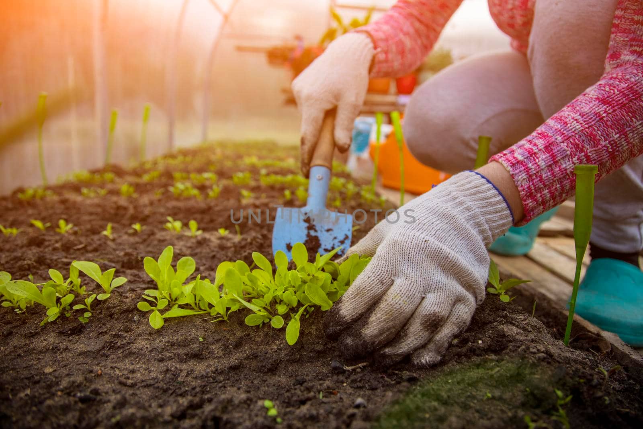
Say which is nearer to the lens: the glove cuff @ [484, 204] or the blue garden trowel. the glove cuff
gripper aperture needed for the blue garden trowel? No need to be exact. Write numbers in words. four inches
Could you tell me whether the white knitted glove @ [422, 273] would fit into a gap 3 inches wide? True or false? false
